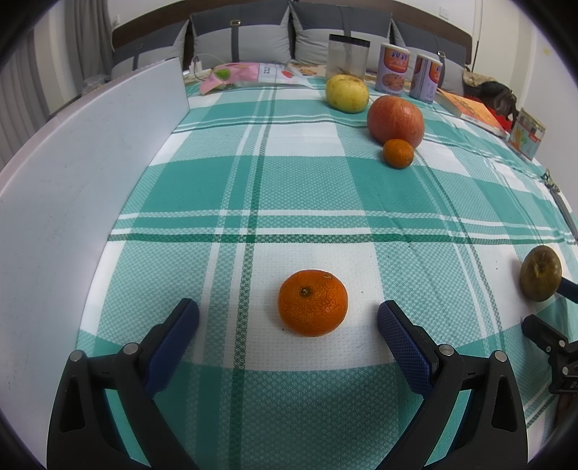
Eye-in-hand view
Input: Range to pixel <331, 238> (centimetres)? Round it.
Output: about 14 cm
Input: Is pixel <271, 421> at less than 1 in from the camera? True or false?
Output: false
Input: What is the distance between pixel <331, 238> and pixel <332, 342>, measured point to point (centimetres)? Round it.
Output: about 7 cm
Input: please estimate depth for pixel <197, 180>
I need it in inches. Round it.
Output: about 7 in
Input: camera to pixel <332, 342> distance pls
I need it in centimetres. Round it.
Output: about 10 cm
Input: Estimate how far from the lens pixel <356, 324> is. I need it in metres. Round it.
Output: about 0.11 m
